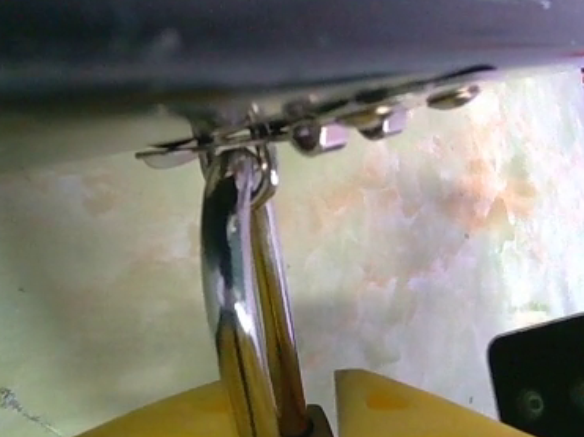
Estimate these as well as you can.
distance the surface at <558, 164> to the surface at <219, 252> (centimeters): 44
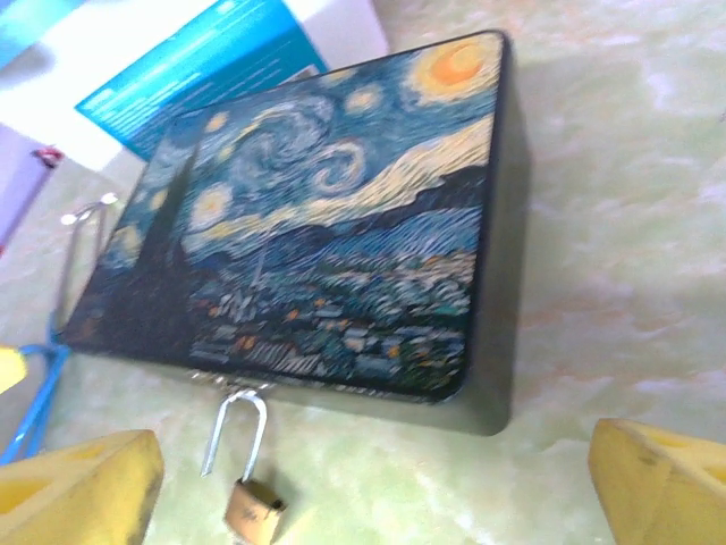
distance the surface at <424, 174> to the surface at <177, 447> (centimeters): 24
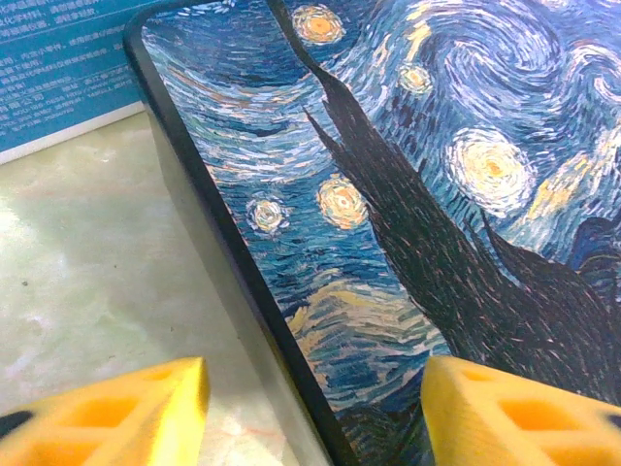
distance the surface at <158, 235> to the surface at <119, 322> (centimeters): 4
